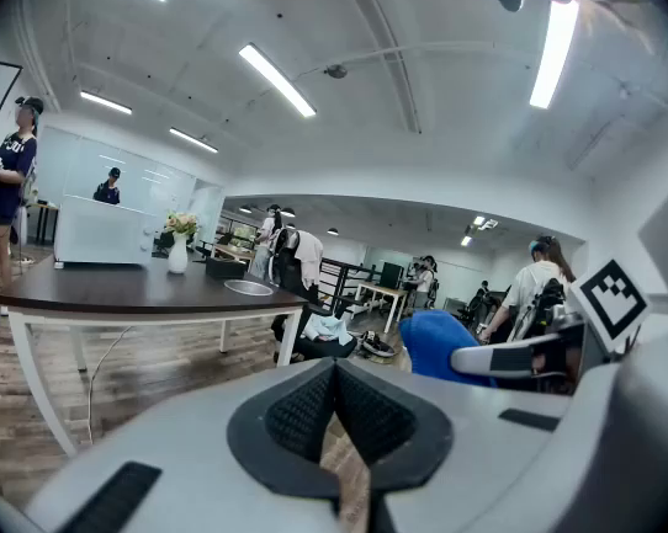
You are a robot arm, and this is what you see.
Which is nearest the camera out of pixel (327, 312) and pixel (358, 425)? pixel (358, 425)
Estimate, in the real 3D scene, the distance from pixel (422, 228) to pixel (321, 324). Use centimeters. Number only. 484
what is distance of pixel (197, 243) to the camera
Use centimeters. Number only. 499
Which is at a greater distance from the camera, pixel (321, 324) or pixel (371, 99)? pixel (371, 99)
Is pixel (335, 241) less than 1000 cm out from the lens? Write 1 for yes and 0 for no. 1
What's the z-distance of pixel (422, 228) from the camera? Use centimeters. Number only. 509
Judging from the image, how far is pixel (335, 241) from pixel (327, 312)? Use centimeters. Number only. 463
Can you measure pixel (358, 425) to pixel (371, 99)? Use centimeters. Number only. 361
